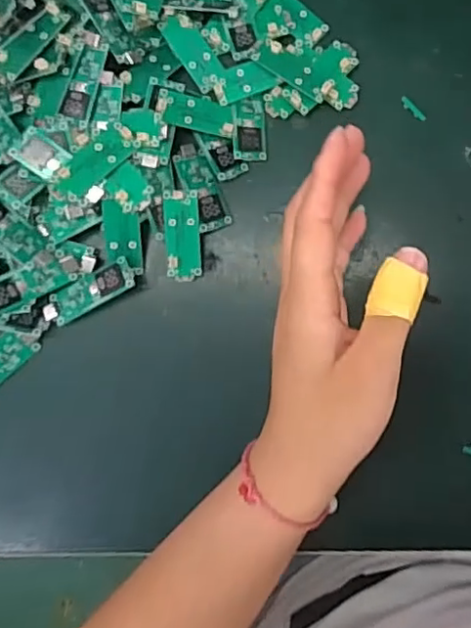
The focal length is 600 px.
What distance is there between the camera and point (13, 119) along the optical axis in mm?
345

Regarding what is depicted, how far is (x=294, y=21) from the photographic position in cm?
33.6

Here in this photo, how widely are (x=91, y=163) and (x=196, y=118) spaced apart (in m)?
0.06

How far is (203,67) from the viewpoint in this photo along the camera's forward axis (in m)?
0.35

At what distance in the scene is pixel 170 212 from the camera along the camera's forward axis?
34.5 cm

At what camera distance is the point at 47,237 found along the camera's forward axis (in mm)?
352

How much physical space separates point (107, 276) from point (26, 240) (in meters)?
0.04

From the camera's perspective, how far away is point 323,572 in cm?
46.4

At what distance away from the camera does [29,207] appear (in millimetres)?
351

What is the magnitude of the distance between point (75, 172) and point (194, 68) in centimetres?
9.1

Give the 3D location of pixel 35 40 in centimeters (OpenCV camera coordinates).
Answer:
(-10.6, -15.4, 33.6)

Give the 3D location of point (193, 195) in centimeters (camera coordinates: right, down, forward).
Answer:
(-2.1, -7.1, 34.1)

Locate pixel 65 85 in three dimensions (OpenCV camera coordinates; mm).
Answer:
(-90, -130, 338)

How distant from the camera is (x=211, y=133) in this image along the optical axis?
0.34 meters

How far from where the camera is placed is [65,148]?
0.34m
